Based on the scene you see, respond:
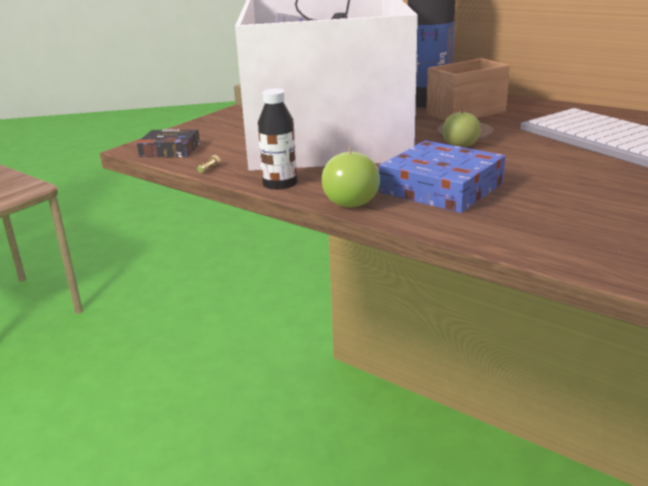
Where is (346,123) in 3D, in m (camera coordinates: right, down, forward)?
(0.034, -0.182, 1.054)

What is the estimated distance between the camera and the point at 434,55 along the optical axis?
1299mm

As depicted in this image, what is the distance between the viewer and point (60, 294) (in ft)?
8.000

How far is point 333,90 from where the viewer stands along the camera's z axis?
103.0cm

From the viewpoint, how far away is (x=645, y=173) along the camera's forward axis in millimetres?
1002

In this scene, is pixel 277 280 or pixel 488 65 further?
pixel 277 280

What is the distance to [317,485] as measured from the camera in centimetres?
160.9

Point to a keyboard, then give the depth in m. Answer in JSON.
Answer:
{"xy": [632, 144], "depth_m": 1.062}

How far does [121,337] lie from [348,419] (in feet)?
2.711

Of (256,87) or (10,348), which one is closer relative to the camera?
(256,87)

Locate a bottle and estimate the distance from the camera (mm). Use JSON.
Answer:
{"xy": [277, 142], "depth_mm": 971}

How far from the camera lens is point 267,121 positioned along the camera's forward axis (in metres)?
0.962

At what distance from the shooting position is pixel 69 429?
1800 millimetres

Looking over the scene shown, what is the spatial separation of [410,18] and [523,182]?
0.928ft

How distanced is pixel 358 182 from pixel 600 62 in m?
0.650

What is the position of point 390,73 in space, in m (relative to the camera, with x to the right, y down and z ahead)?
(0.097, -0.250, 1.023)

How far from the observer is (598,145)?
3.532 feet

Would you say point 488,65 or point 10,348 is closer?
point 488,65

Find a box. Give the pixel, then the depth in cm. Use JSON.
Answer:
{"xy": [442, 175], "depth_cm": 91.4}

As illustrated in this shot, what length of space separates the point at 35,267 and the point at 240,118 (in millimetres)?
1647
